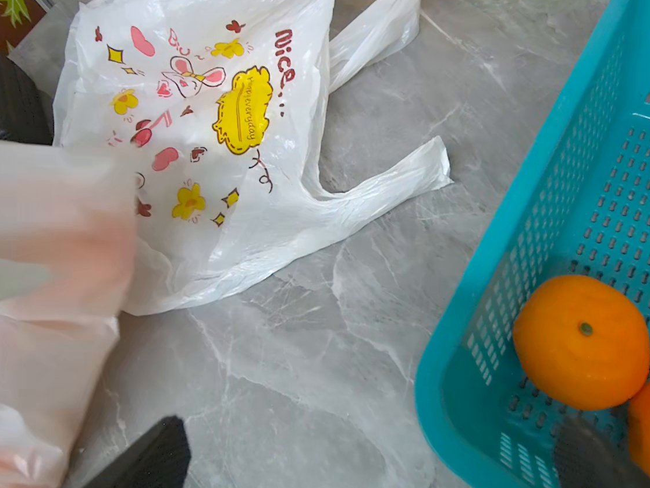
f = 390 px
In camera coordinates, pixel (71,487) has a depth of 33.0 cm.
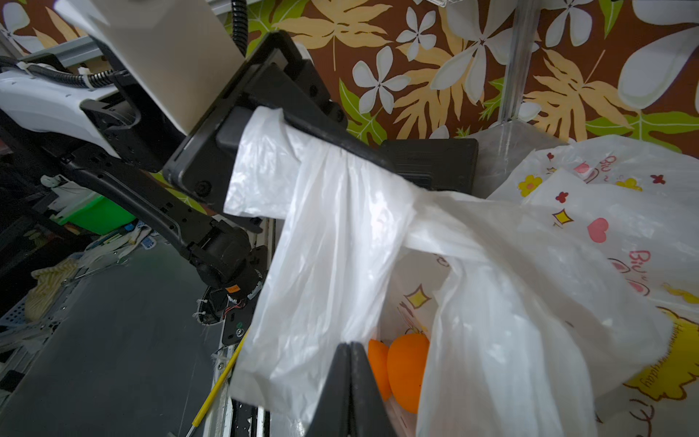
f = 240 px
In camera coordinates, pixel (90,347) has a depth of 49.5 cm.
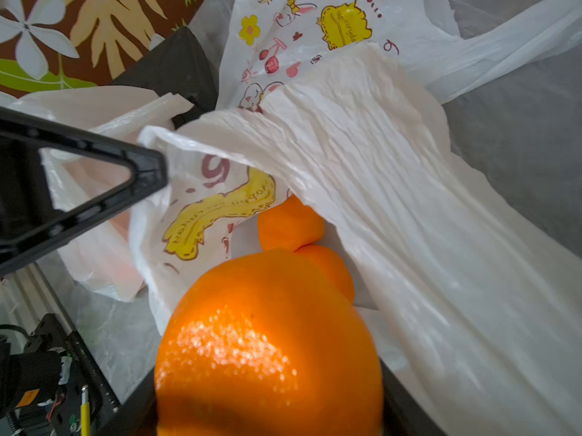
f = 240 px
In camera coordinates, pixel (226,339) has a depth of 6.4 cm.
